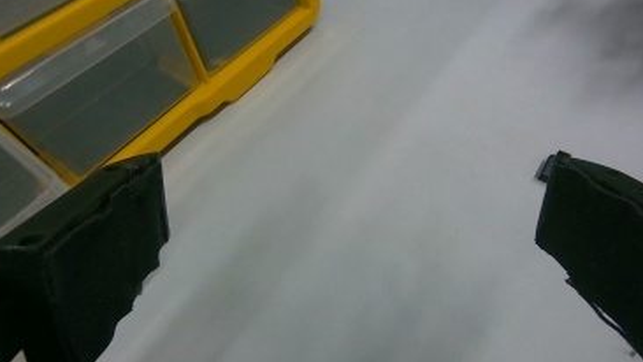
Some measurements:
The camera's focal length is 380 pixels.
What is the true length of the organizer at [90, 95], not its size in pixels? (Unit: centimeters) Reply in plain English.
Around 11.1 centimetres long.
